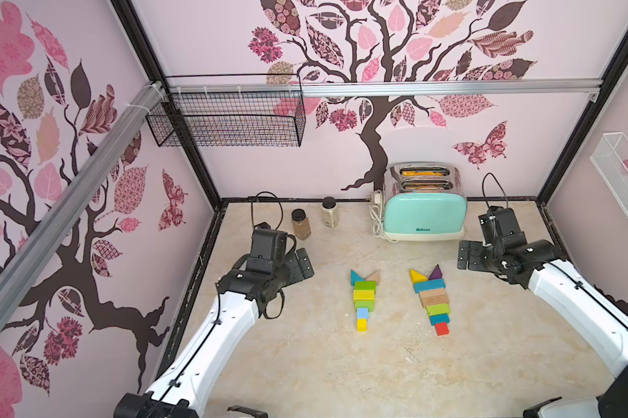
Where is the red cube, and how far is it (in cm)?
(442, 329), 92.7 cm
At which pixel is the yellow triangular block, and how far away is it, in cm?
(414, 277), 100.8 cm
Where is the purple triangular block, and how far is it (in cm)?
(436, 274), 101.1 cm
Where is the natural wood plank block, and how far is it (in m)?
(427, 298), 0.975 m
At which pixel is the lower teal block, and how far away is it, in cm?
(435, 319), 94.3 cm
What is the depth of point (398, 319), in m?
0.951
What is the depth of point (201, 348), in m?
0.467
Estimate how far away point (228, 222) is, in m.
1.208
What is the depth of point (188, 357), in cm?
45.5
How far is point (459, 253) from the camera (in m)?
0.784
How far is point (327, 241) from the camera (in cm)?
112.8
